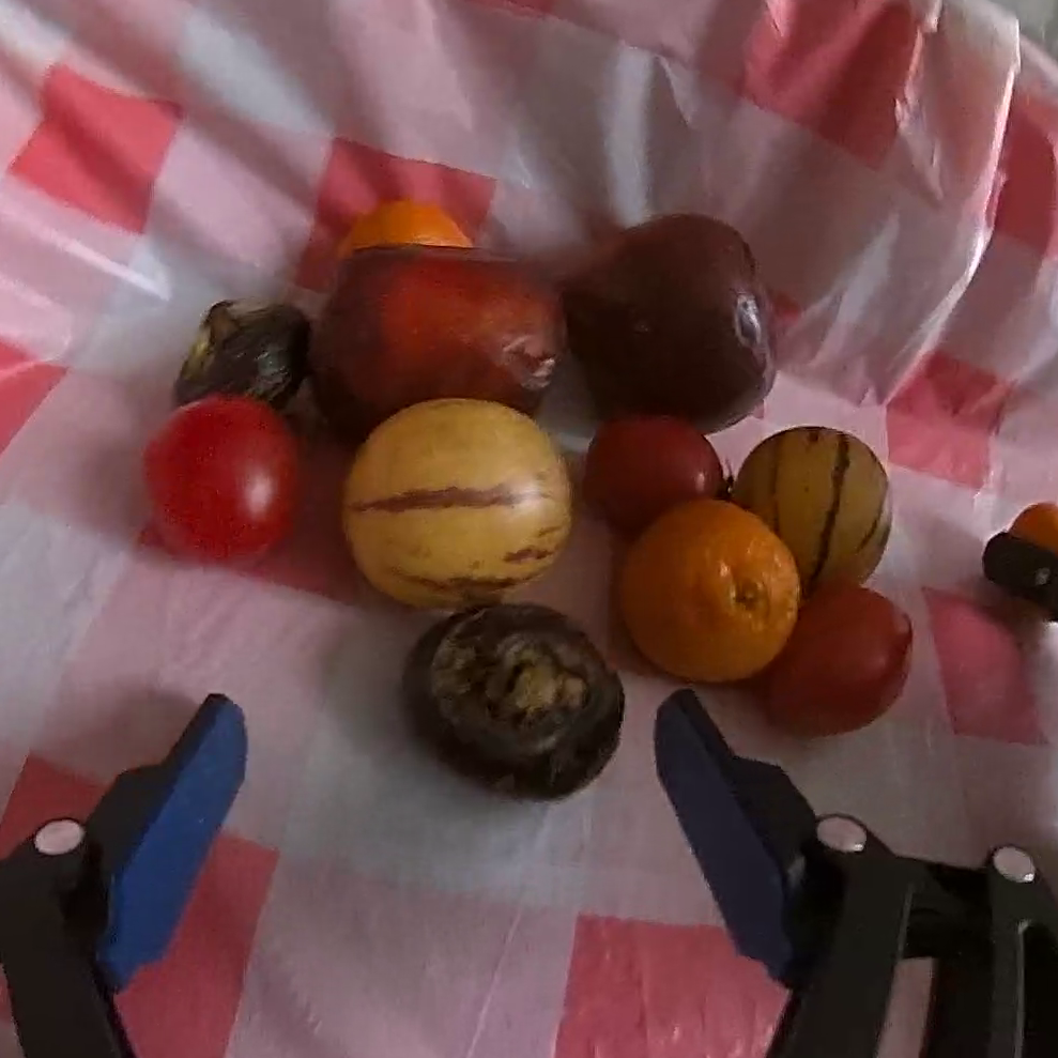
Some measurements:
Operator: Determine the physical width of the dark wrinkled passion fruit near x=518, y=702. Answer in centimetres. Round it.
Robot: roughly 4 cm
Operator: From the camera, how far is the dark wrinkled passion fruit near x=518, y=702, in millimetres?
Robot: roughly 112 mm
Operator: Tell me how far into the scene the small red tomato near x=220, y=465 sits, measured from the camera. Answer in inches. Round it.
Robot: roughly 5 in
